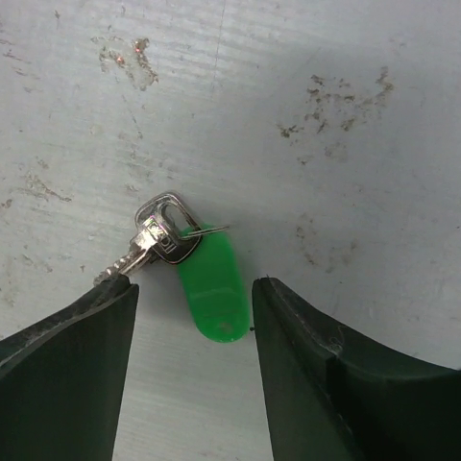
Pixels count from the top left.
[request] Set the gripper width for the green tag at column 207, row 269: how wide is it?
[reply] About 2.2 cm across.
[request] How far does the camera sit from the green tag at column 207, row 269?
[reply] 15.5 cm or so.
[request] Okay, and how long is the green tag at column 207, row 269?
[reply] 4.1 cm or so.
